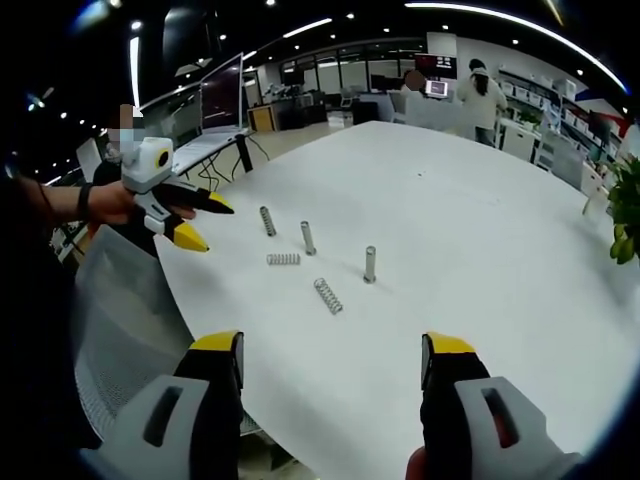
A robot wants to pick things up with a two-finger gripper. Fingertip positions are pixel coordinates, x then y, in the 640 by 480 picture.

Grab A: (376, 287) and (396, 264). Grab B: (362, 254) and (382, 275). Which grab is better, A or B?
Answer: B

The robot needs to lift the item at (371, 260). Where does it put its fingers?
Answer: [[362, 274], [377, 258]]

